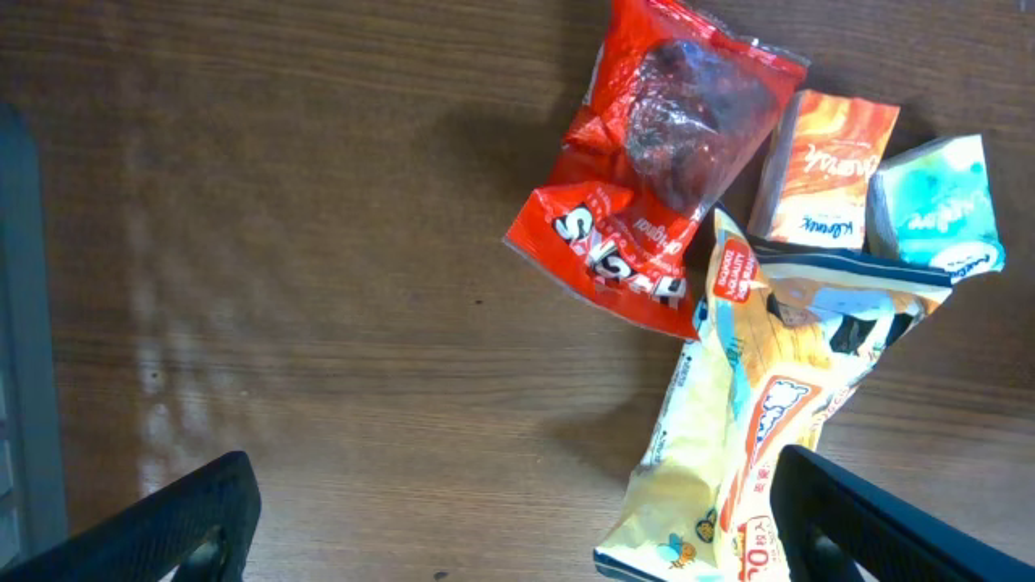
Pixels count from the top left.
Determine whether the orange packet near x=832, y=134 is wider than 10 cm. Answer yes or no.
no
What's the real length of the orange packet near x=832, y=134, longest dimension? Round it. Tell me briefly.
Estimated 7 cm.
